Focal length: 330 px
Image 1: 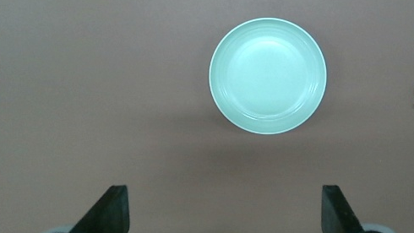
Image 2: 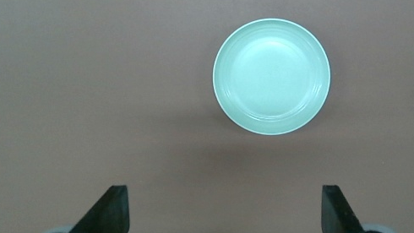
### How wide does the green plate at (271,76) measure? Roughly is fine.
~199 millimetres.

